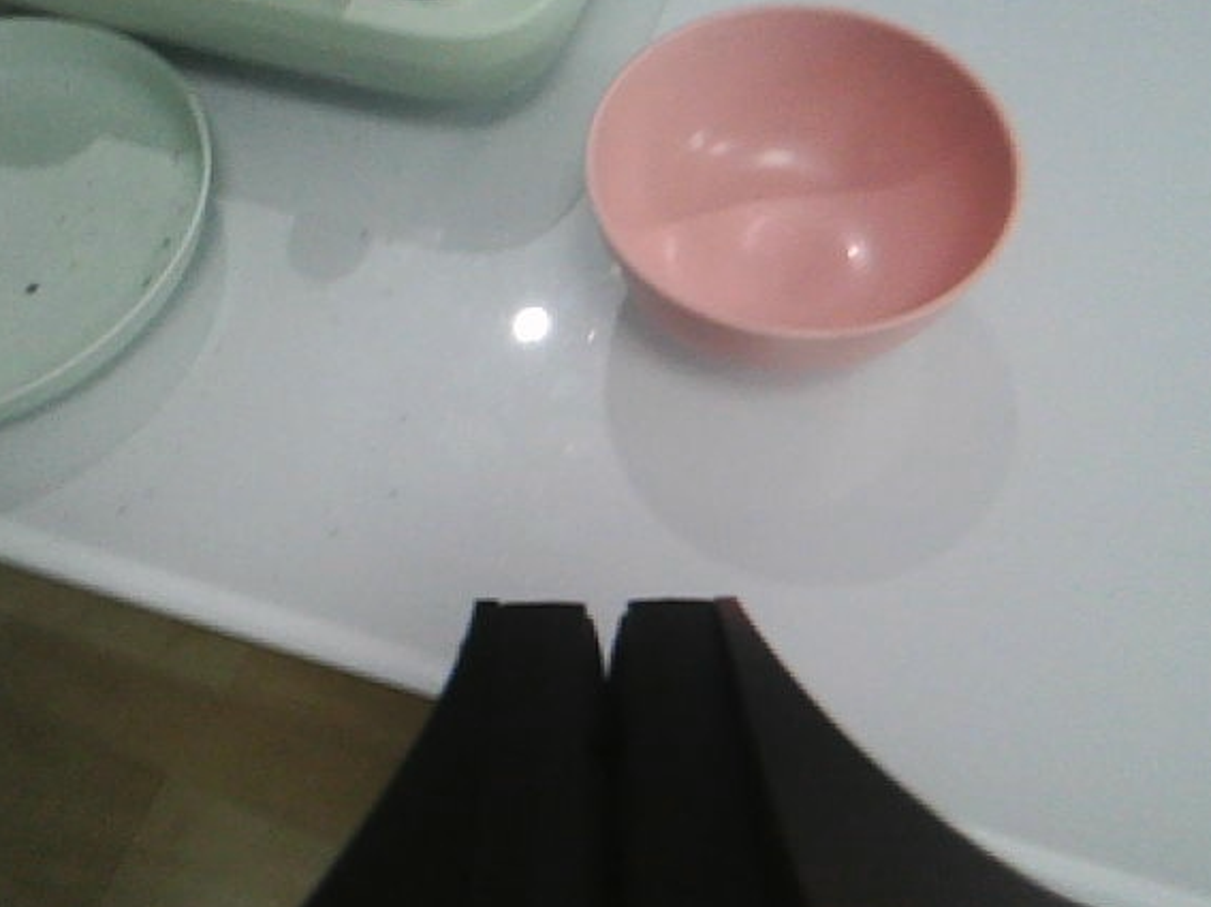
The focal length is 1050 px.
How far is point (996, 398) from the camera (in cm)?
35.2
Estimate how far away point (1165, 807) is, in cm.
28.8
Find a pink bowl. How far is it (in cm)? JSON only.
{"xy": [799, 169], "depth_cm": 36.7}
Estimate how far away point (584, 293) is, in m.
0.379
